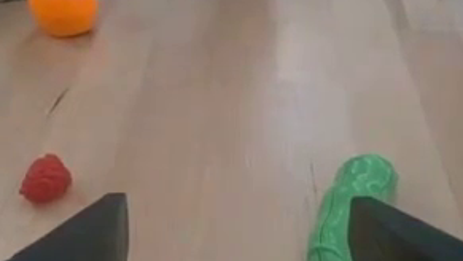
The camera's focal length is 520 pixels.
Question: How wide does the hand have to open to take the red strawberry at pixel (48, 177) (cm)?
Answer: 2.7 cm.

Question: Give me the range from the camera to the red strawberry at pixel (48, 177). (Unit: cm)
Answer: 27.2 cm.

